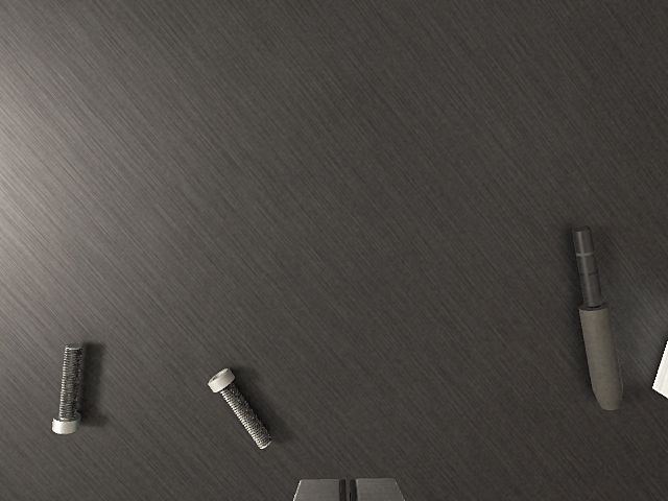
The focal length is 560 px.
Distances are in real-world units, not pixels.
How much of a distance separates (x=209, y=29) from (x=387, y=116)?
0.07m

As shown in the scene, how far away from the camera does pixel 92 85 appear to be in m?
0.20

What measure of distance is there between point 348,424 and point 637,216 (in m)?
0.13

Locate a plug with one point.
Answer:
(597, 326)

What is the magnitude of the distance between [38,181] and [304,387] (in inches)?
4.84

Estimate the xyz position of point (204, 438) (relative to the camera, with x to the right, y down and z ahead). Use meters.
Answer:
(-0.050, 0.072, 0.215)

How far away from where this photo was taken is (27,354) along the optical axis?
209 millimetres

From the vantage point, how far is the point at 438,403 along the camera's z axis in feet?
0.71

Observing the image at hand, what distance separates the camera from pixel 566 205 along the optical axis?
0.21 meters

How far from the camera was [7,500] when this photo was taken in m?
0.22

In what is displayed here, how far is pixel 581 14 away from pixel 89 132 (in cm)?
18.0

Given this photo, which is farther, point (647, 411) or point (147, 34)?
point (647, 411)

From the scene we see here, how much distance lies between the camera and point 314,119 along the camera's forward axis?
201mm

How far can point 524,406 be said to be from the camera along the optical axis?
0.711ft

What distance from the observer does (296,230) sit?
20.6cm

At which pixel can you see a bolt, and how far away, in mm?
(240, 407), 207 mm

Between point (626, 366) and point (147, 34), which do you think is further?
point (626, 366)

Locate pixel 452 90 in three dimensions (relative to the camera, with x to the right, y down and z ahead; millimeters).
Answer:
(42, -57, 200)
